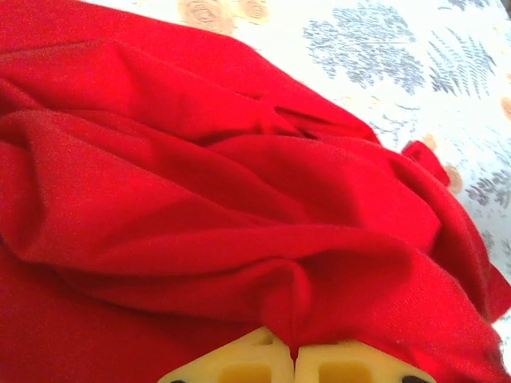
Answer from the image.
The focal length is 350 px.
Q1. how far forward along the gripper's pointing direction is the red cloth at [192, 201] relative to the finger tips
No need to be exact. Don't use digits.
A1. forty-one millimetres

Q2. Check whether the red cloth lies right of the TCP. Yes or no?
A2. no

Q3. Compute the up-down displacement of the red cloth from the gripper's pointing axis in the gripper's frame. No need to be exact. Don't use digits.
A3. up: twenty-three millimetres

